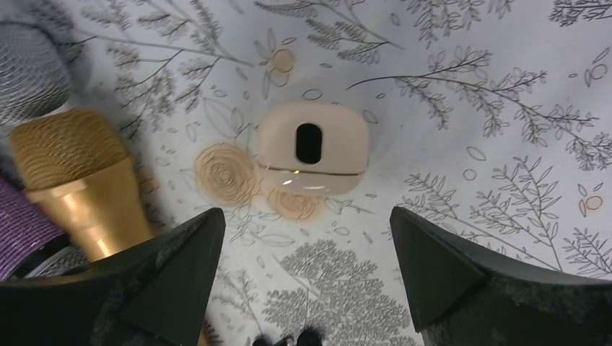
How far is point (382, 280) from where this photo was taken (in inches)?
7.48

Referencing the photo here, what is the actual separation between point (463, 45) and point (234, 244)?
0.538ft

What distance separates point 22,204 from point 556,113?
295mm

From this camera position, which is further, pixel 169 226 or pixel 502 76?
pixel 169 226

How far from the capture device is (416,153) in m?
0.16

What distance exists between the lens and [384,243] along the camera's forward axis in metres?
0.18

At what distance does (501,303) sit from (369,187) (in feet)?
0.35

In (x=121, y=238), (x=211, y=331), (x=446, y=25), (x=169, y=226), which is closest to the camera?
(x=446, y=25)

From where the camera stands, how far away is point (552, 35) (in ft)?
0.43

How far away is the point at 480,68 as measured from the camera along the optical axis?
141 millimetres

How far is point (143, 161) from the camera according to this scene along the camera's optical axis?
18.4cm

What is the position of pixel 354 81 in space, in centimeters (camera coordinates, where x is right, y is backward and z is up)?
(2.2, -15.1, 4.6)

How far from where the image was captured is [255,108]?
0.16 metres

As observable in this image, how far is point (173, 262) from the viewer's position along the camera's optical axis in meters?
0.10

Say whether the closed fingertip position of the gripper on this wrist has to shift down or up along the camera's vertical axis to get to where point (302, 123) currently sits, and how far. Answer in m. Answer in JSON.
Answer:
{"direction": "up", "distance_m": 0.042}

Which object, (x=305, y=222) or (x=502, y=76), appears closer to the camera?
(x=502, y=76)

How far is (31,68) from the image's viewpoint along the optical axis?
0.455ft

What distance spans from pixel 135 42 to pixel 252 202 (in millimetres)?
104

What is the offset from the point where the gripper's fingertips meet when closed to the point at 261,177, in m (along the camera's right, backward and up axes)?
(-0.026, -0.028, 0.018)

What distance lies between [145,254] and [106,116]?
126 millimetres

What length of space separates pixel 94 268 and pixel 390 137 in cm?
13.2

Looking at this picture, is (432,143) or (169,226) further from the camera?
(169,226)

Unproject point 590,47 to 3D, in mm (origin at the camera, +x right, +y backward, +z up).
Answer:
(120, -132, 55)

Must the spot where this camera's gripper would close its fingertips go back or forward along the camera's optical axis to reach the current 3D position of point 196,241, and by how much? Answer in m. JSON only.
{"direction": "back", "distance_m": 0.036}

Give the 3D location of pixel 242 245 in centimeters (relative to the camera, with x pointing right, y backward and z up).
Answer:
(-4.2, -19.6, -4.3)

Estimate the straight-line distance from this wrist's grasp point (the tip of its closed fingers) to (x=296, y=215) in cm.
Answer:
3.4

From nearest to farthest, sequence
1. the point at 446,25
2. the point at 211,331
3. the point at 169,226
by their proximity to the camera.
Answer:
1. the point at 446,25
2. the point at 169,226
3. the point at 211,331
